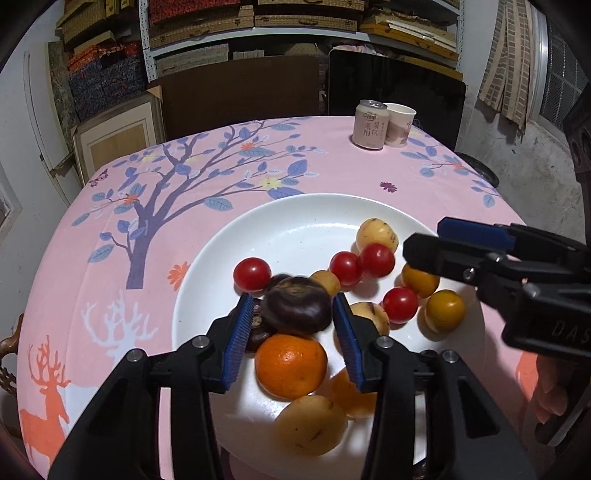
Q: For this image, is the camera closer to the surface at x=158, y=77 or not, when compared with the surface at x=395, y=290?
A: no
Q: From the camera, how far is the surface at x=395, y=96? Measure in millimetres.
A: 975
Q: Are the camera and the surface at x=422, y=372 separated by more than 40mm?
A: yes
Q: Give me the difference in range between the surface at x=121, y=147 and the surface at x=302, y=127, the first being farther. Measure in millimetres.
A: 438
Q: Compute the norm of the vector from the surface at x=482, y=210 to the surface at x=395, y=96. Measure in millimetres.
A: 1062
